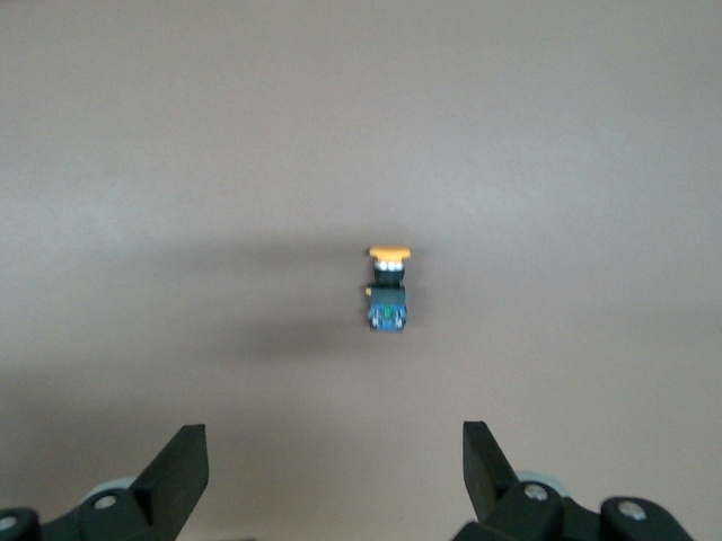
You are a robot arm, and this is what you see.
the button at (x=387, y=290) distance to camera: 0.42 m.
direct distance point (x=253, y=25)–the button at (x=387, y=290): 0.29 m.
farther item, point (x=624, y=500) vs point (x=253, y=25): Point (x=253, y=25).
